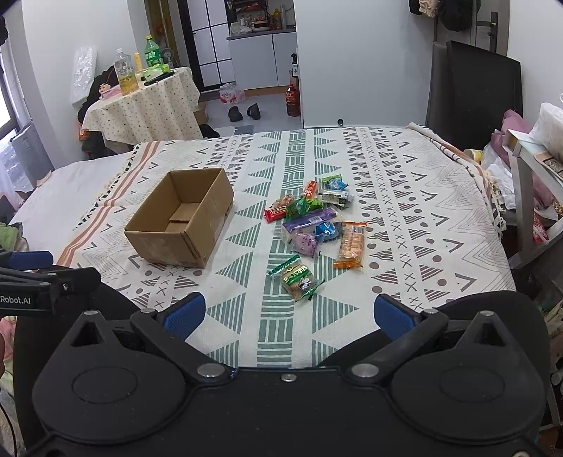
Estimate how far from the lens the blanket at <422, 218> is. Roughly is fine. Don't use digits.
fifty-one centimetres

Order the green cake pack at <298, 280> and pixel <288, 54> by distance to the camera: which is closest?
the green cake pack at <298, 280>

Range to pixel <196, 161>? Roughly is fine. Don't use digits.
eighty-two centimetres

distance camera pixel <244, 126>
Roughly is fine. Don't use digits.
two hundred twelve centimetres

If I'm looking through this camera, how far away is pixel <191, 40>? Roughly is fine. Don't use digits.
two hundred sixty-one centimetres

